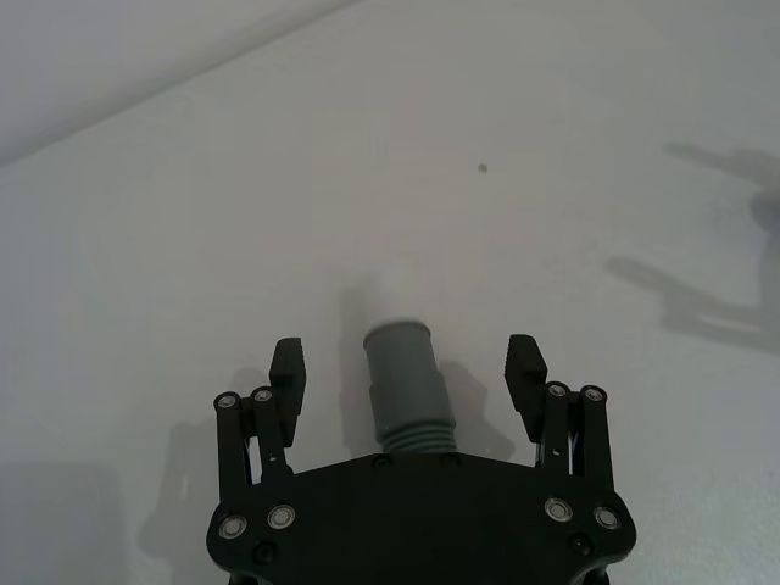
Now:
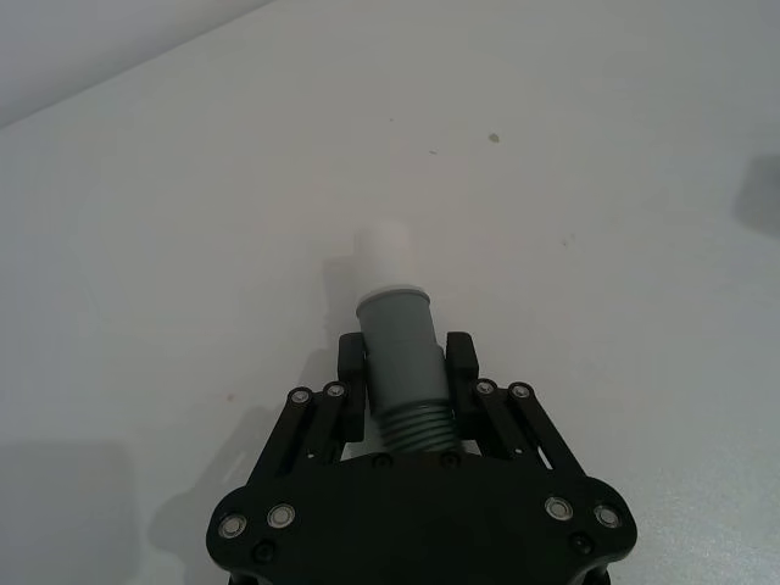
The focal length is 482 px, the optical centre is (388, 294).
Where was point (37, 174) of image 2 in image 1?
[66, 214]
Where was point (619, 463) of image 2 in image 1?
hidden
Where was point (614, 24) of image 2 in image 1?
[597, 76]
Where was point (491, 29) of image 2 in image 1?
[484, 81]
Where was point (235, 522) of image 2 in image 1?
on the gripper
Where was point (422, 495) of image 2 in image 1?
on the gripper
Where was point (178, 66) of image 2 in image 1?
[196, 114]
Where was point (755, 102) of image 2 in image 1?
[725, 150]
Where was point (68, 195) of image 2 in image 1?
[95, 233]
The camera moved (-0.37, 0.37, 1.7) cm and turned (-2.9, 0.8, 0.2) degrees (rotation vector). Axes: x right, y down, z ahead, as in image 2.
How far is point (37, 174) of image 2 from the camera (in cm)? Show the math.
Match in image 1: (66, 214)
Lens distortion: small
With the camera's turn undone = (66, 214) rotated by (2.9, -0.8, -0.2) degrees = (53, 189)
Parallax in x = 53 - 37 = 16 px
Pixels from centre = 53 - 388 = -335 px
Depth = (focal length * move right - pixels from centre * move ahead) / parallax = (482 * (-0.37) - (-335) * 1.7) / 16 = (-178.34 - (-569.5)) / 16 = 391.16 / 16 = 24.4 cm
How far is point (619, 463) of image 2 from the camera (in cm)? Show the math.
Match in image 1: hidden, so can't triangulate
Depth ~ 15.5 cm
